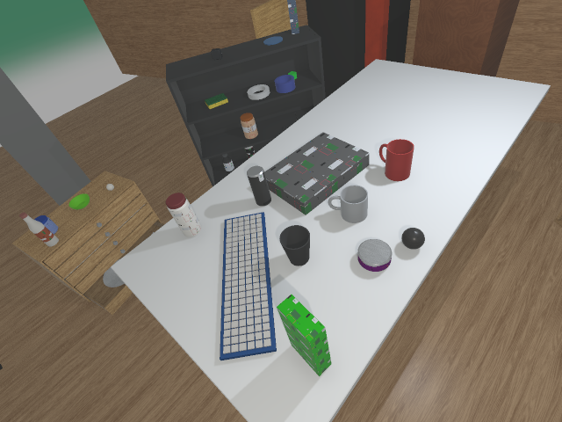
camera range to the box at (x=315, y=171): 1047 millimetres
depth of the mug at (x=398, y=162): 976 millimetres
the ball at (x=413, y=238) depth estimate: 813 millimetres
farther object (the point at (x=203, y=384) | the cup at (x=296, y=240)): the point at (x=203, y=384)
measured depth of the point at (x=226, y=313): 797 millimetres
